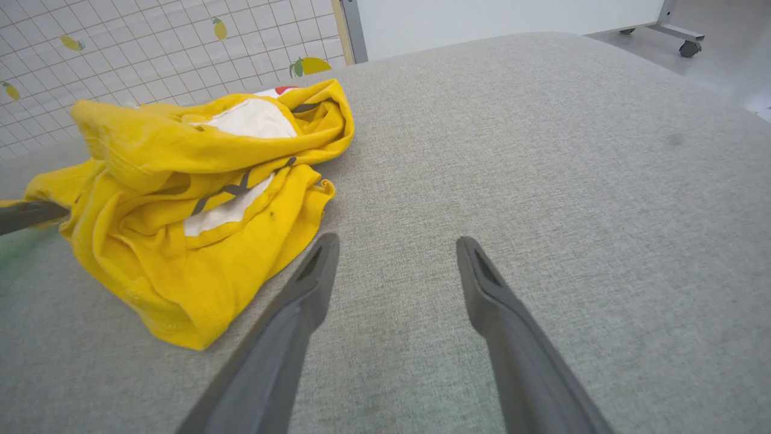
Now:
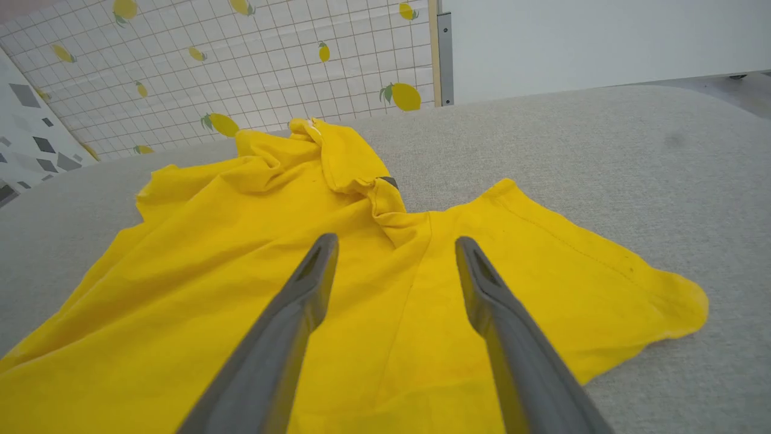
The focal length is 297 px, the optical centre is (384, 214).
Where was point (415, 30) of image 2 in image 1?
[315, 1]
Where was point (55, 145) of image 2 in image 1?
out of view
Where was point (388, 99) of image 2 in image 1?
[299, 75]
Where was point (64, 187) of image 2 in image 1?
out of view
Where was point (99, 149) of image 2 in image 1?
out of view
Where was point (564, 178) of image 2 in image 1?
[430, 112]
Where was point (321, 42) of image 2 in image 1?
[215, 18]
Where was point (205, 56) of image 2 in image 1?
[82, 45]
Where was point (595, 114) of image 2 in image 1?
[469, 56]
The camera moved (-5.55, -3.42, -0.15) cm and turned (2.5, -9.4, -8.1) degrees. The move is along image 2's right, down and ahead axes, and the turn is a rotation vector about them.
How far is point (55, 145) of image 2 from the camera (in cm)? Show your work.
Same point in image 1: out of view, so can't triangulate
Estimated depth: about 99.1 cm
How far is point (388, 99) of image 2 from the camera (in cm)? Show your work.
Same point in image 1: (299, 75)
Lens distortion: small
Corrected for the turn = (299, 75) rotated by (-2.5, 9.4, 8.1) degrees = (369, 87)
Parallax in x = 369 - 388 = -19 px
Pixels from centre = 369 - 384 = -15 px
Depth = (focal length * move right - pixels from centre * move ahead) / parallax = (297 * (-5.55) - (-15) * (-0.15)) / (-19) = (-1648.35 - 2.25) / (-19) = -1650.6 / (-19) = 86.9 cm
